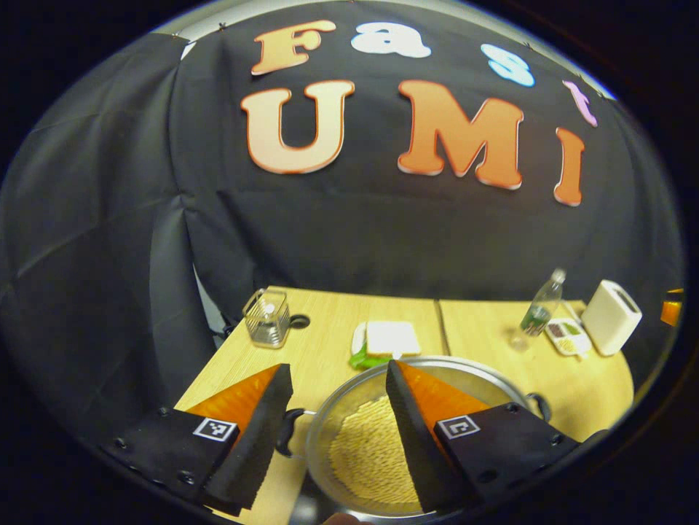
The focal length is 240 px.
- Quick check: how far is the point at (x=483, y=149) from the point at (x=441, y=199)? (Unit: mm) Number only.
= 207
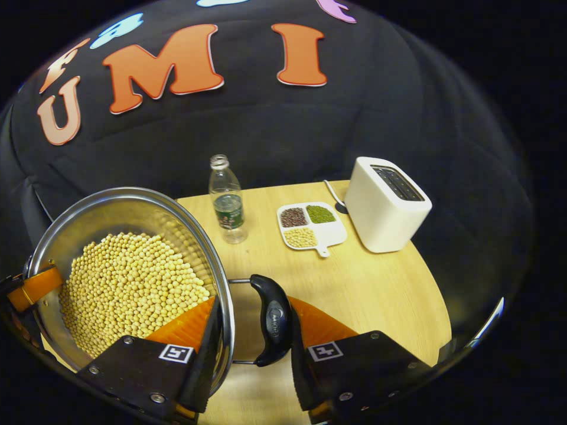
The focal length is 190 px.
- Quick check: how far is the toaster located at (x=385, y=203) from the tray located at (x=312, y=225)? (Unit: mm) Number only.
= 183
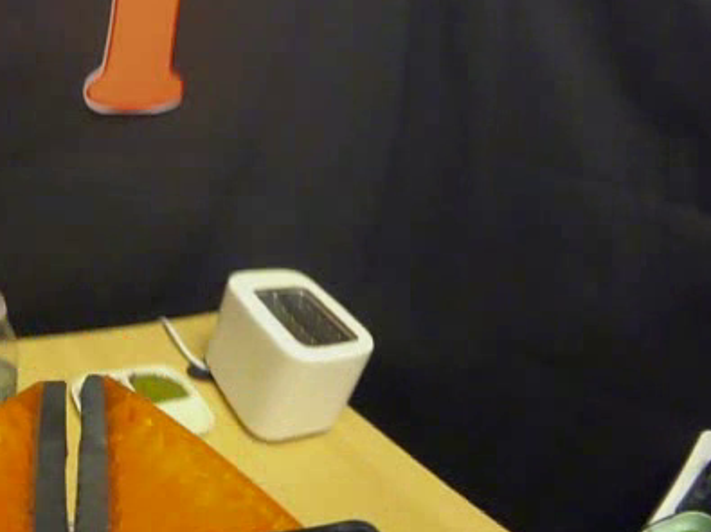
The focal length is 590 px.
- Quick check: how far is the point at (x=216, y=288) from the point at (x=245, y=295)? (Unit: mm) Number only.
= 305
